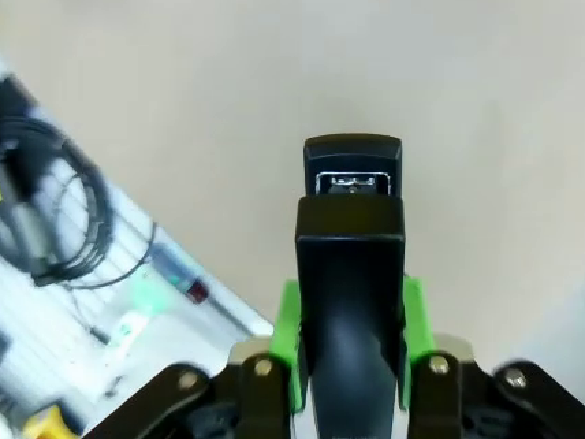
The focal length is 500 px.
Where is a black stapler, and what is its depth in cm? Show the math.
Location: (349, 270)
Opposite edges: (300, 293), (403, 291)
Apparent size = √((403 − 300)² + (293 − 291)²) = 103 px
Physical size ≈ 2.5 cm
Depth = focal length × physical size ÷ apparent size = 500 × 2.5 ÷ 103 = 12.1 cm
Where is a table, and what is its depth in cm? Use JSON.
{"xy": [455, 49], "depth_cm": 40.3}
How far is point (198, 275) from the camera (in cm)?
58.6
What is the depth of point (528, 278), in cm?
44.5
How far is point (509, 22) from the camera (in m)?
0.400
